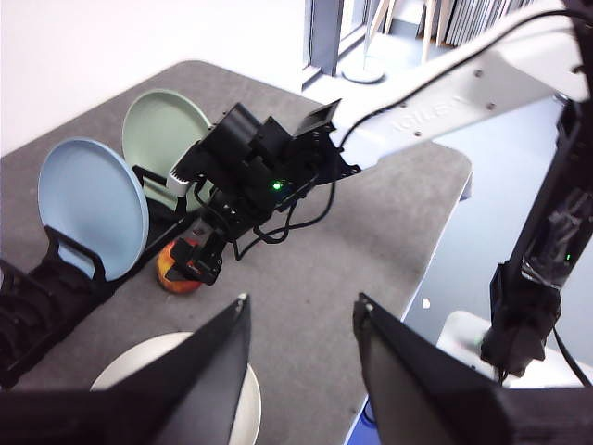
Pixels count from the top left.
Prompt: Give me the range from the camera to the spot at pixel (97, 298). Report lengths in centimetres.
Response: 59.1 cm

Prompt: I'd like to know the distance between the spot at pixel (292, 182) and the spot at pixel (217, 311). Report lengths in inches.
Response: 10.0 in

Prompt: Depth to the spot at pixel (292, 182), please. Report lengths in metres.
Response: 0.455 m

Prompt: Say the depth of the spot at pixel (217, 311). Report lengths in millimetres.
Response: 607 mm

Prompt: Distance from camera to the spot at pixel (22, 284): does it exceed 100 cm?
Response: no

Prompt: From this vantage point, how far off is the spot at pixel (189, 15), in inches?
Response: 43.2 in

